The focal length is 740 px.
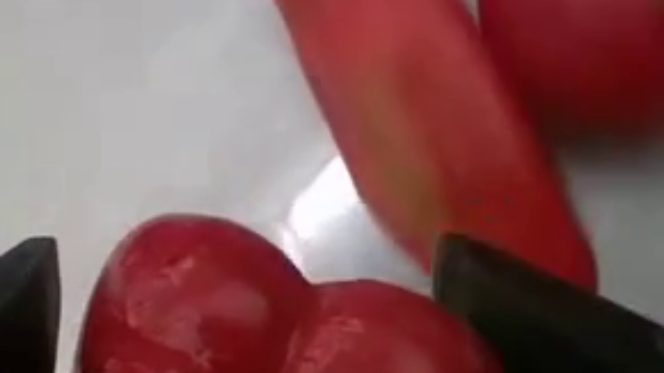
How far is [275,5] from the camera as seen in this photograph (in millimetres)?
206

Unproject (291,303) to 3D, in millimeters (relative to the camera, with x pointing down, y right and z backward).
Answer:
(12, -4, -77)

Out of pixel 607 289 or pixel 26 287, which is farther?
pixel 607 289

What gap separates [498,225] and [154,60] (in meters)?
0.104

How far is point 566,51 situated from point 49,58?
141mm

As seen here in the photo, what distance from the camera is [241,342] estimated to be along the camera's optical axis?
2.87 inches

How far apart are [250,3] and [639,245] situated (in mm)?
114

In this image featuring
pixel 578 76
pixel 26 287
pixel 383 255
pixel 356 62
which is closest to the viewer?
pixel 26 287

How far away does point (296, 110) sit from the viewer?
0.660 feet

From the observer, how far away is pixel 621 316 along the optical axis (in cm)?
8.6

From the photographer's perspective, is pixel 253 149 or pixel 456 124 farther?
pixel 253 149

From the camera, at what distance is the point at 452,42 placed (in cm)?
16.4

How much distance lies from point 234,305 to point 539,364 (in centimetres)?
3.5

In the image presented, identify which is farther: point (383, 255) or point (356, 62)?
point (383, 255)

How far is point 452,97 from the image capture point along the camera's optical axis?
0.537 ft

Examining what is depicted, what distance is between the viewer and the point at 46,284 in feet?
0.296

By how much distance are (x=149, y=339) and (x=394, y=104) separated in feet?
0.348

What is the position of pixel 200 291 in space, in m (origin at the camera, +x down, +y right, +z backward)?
(0.011, -0.013, -0.074)

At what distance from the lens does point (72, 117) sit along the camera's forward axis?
20.5cm

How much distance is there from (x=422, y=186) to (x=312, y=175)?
0.039 meters

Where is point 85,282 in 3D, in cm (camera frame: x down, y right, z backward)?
(2.7, -6.8, -19.9)

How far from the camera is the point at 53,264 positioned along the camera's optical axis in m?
0.096

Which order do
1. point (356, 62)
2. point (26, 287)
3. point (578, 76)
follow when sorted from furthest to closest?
1. point (356, 62)
2. point (578, 76)
3. point (26, 287)
